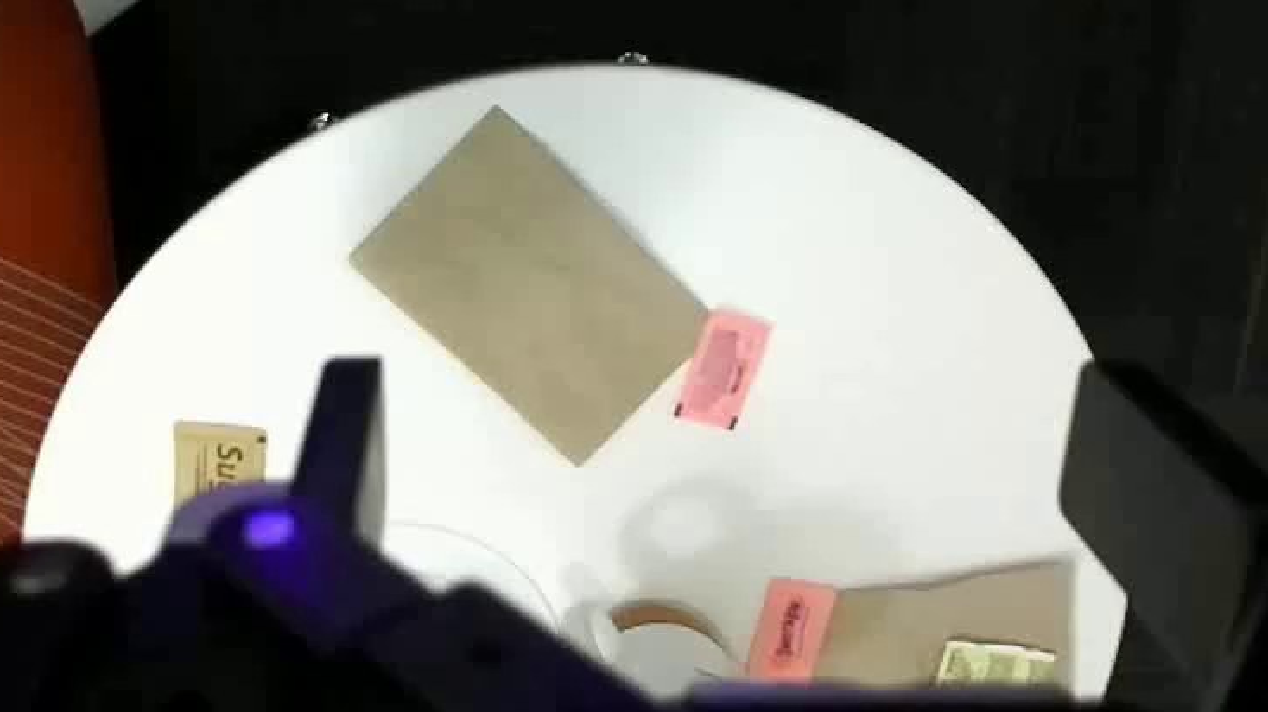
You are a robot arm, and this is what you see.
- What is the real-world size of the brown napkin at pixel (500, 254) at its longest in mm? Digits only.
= 162
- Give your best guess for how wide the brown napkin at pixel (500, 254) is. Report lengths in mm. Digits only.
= 105
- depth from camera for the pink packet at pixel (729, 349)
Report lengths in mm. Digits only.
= 654
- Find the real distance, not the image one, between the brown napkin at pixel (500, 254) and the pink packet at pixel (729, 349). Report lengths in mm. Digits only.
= 130
